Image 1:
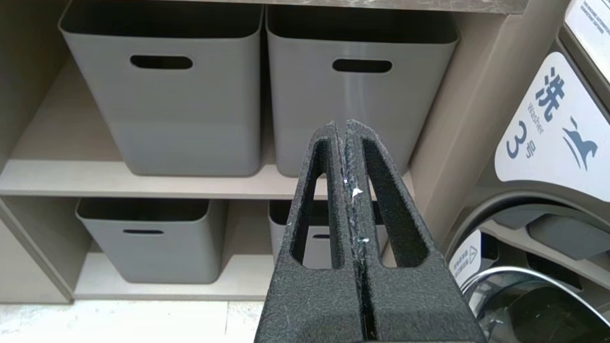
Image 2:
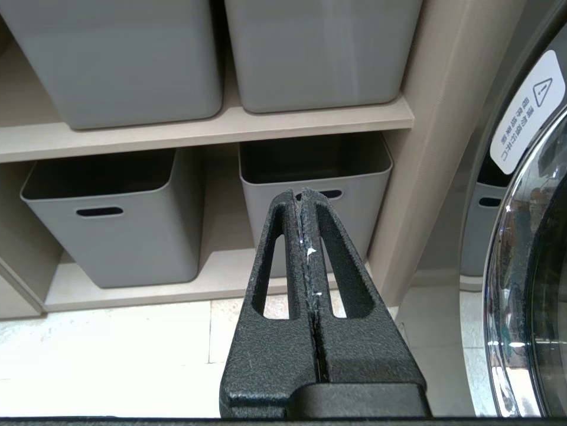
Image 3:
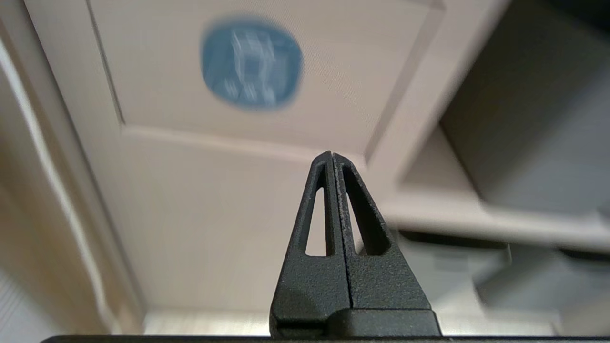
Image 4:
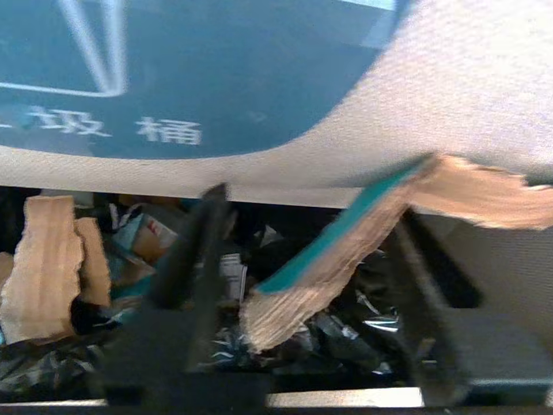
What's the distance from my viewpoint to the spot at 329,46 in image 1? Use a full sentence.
The image puts the spot at 329,46 in image 1 at a depth of 54 cm.
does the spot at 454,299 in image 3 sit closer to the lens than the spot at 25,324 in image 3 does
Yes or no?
No.
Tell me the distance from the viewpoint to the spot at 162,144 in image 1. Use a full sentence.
The depth of the spot at 162,144 in image 1 is 68 cm.
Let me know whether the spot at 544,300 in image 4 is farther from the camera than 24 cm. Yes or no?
No.
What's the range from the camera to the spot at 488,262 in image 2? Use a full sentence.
The spot at 488,262 in image 2 appears at a camera distance of 39 cm.
